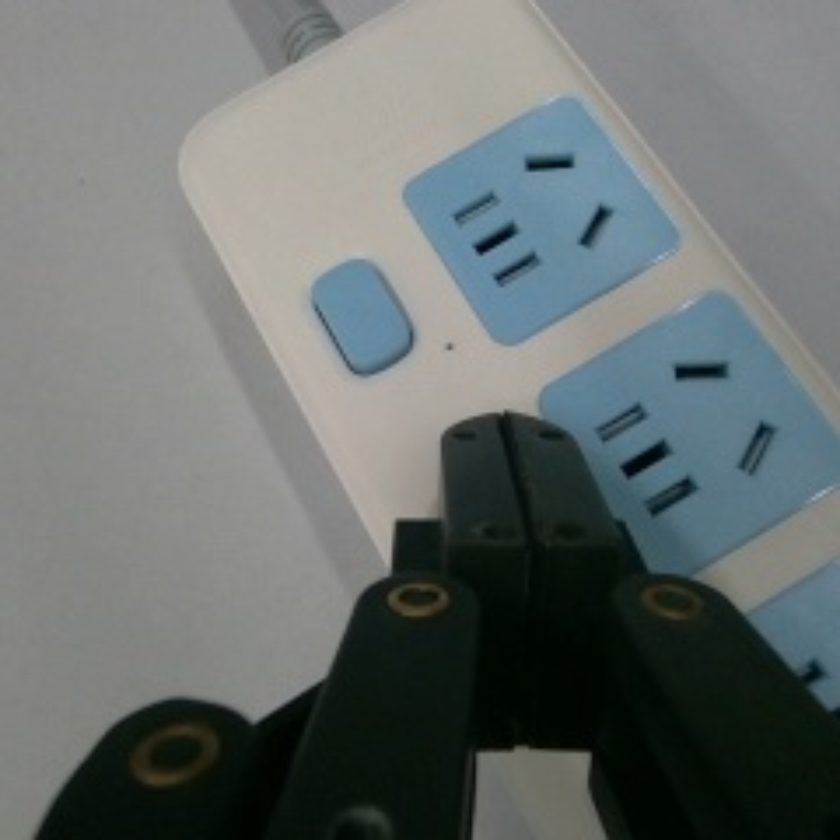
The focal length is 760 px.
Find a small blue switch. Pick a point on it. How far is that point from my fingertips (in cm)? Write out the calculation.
Where the fingertips would meet: at (482, 464), depth ≈ 11.2 cm
Small blue switch: at (362, 316), depth ≈ 12.0 cm
Forward = object depth - fingertip depth = 12.0 - 11.2 = 0.8 cm
Right of the fingertips ≈ -1.8 cm
Down from the fingertips ≈ -2.3 cm
Straight-line distance = sqrt(forward^2 + right^2 + down^2) = sqrt(0.8^2 + (-1.8)^2 + (-2.3)^2) = 3.0 cm
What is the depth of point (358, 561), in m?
0.140
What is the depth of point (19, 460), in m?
0.155
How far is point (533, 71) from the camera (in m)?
0.129
